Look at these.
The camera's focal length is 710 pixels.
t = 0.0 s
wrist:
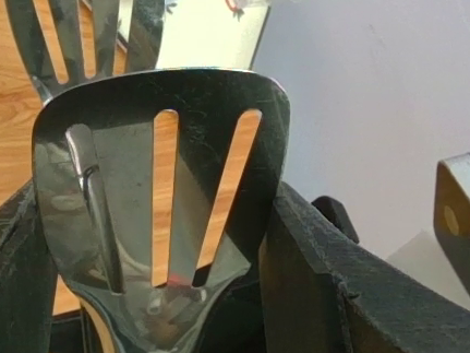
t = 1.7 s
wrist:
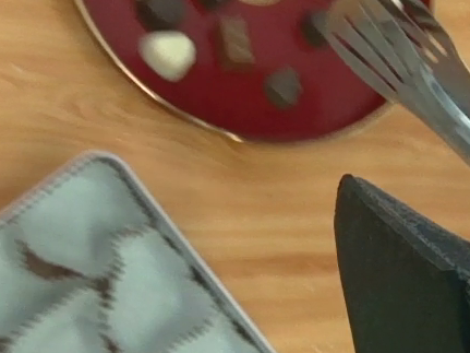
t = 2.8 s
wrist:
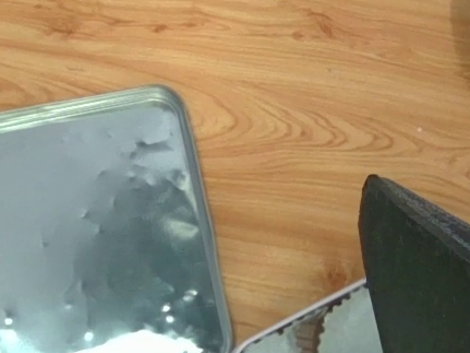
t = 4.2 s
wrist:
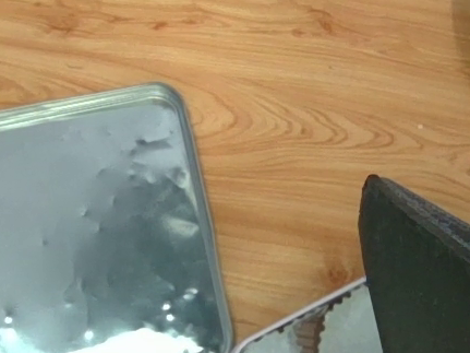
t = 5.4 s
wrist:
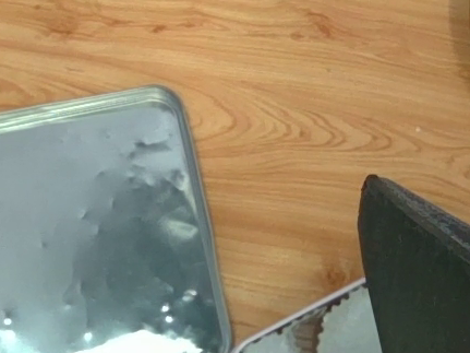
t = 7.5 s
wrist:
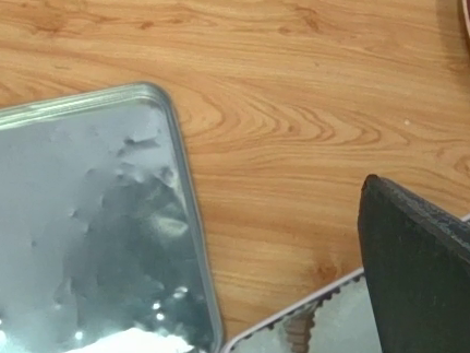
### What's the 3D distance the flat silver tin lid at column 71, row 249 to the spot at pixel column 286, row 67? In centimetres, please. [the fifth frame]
18.8 cm.

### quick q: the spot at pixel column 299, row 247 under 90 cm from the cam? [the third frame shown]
Yes.

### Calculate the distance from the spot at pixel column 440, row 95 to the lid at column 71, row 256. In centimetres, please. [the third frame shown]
26.0 cm.

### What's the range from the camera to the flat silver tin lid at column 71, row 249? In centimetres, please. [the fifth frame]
43.5 cm.

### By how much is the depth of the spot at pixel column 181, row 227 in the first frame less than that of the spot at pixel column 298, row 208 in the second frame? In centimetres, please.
37.3 cm.

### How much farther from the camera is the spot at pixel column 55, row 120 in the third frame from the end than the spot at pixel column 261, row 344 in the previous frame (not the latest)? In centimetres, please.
6.2 cm.

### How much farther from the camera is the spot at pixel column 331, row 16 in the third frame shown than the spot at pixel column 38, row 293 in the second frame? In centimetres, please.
10.4 cm.

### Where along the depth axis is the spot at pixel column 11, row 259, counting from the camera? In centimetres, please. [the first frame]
9.6 cm.

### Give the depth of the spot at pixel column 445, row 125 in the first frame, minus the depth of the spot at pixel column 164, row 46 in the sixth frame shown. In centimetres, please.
33.3 cm.

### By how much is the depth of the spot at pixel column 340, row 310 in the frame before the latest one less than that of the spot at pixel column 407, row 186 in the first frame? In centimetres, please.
44.7 cm.

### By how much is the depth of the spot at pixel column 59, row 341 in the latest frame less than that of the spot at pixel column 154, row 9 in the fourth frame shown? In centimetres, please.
8.4 cm.

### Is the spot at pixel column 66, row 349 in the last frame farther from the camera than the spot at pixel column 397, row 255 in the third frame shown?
Yes.

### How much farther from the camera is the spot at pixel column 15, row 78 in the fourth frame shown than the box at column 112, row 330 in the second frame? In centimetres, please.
7.3 cm.

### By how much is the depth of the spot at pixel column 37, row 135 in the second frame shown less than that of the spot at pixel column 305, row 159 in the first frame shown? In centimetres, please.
46.7 cm.

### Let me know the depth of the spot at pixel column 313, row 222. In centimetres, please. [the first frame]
11.7 cm.

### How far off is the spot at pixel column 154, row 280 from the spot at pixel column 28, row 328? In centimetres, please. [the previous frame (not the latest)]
7.9 cm.

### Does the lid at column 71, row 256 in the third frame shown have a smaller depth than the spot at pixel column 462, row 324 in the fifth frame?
No.

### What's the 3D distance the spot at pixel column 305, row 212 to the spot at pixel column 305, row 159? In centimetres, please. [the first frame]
79.1 cm.

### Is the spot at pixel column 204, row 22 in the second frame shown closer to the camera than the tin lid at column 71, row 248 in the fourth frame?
No.

